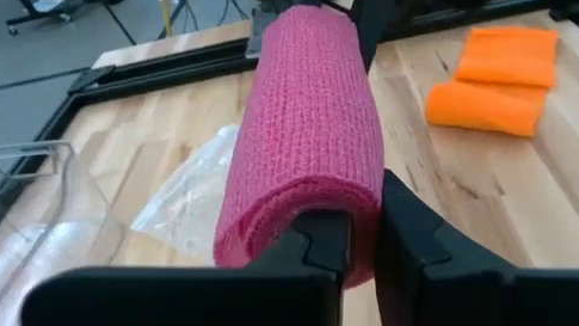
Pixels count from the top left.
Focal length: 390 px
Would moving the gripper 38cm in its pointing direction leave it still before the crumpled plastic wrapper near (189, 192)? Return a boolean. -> False
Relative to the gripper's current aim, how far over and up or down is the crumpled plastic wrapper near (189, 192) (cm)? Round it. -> The lateral and vertical move bringing the gripper in line with the crumpled plastic wrapper near (189, 192) is 15cm left and 16cm down.
